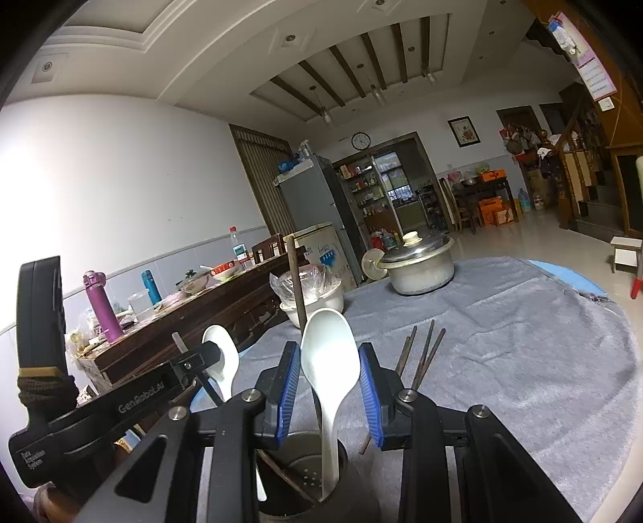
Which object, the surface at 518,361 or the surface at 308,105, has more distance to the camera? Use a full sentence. Out of the surface at 518,361 and the surface at 308,105, the one further from the camera is the surface at 308,105.
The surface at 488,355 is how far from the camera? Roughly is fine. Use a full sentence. The distance from the camera to the surface at 488,355 is 0.3m.
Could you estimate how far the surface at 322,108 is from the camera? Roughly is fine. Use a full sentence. The estimated depth of the surface at 322,108 from the camera is 2.8m.
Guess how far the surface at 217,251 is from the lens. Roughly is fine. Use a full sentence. The distance from the camera to the surface at 217,251 is 1.9m.
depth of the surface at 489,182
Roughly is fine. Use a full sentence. The surface at 489,182 lies at roughly 3.0m from the camera.
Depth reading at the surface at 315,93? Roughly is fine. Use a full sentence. The camera is separated from the surface at 315,93 by 2.7m.
